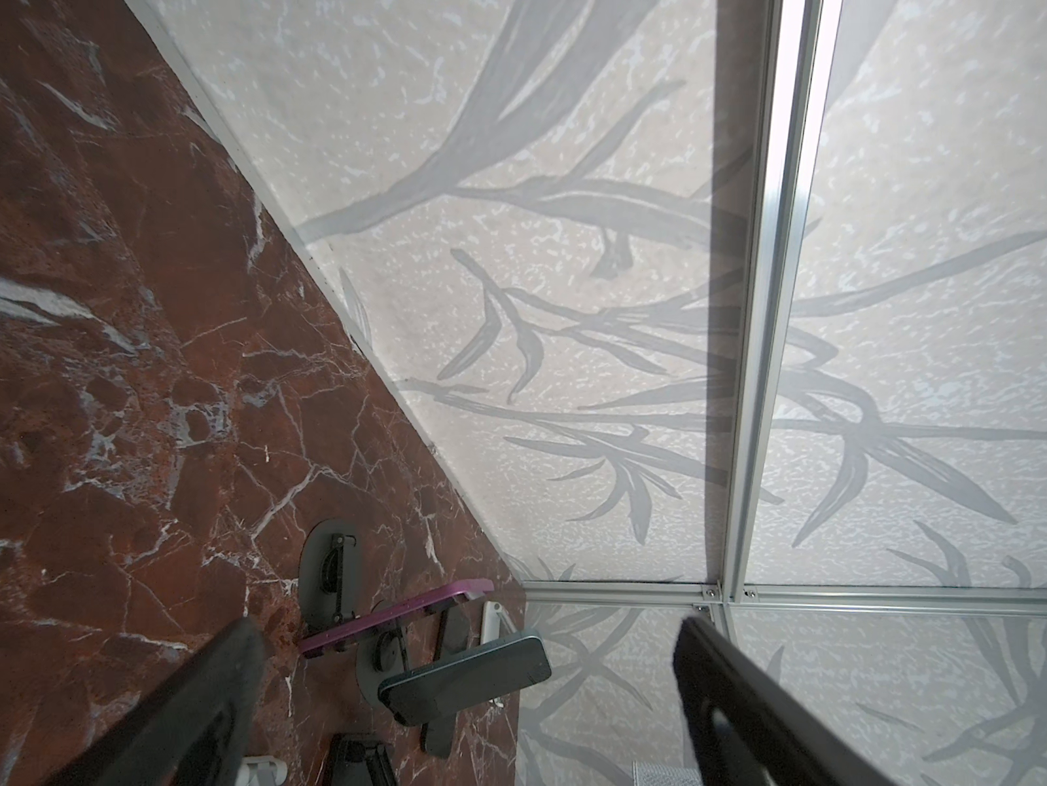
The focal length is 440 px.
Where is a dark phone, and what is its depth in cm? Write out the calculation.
Pixel: (494, 669)
Endpoints: (388, 707), (544, 651)
Span in the image = sqrt((544 - 388)^2 + (707 - 651)^2) = 166 px
Real span: about 14.6 cm
Distance = focal length * real span / span in the image = 440 * 14.6 / 166 = 38.7 cm
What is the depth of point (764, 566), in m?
0.763
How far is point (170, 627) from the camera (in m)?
0.258
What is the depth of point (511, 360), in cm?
51.4
